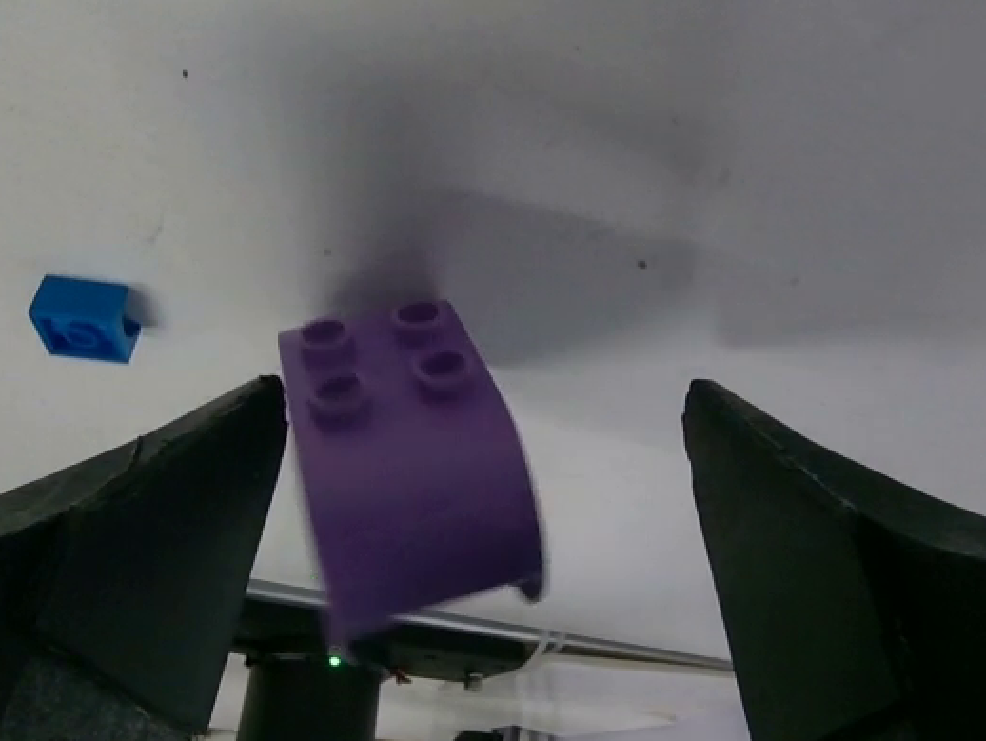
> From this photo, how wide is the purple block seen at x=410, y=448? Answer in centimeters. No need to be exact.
about 3 cm
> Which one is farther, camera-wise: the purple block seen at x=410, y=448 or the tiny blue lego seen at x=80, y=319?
the tiny blue lego
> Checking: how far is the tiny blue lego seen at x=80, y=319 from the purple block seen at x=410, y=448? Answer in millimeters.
about 85 mm
